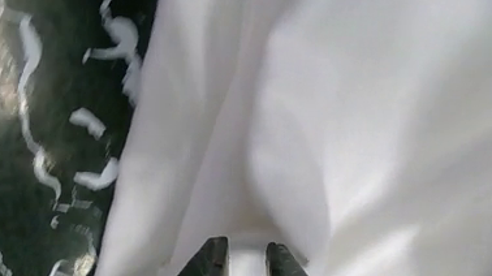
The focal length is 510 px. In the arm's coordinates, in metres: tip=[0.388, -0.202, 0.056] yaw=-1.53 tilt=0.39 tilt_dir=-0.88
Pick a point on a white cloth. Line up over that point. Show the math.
White cloth: at (406, 65)
Where the gripper would land: (228, 210)
Gap right in the image ≈ 0.055 m
Gap up in the image ≈ 0.044 m
Image right, in the arm's axes = (cos(yaw), sin(yaw)) = (cos(-1.53), sin(-1.53)) = (0.041, -0.999)
Image up, in the arm's axes = (-sin(yaw), cos(yaw)) = (0.999, 0.041)
Move = gap right × image right + gap up × image up = 0.055 × (0.041, -0.999) + 0.044 × (0.999, 0.041) = (0.046, -0.053) m
Goal = tip + move = (0.388, -0.202) + (0.046, -0.053) = (0.434, -0.255) m
Length of the move = √(0.046² + (-0.053)²) = 0.070 m
Lined up already (within 0.02 m)? 0.070 ≥ 0.02, so no
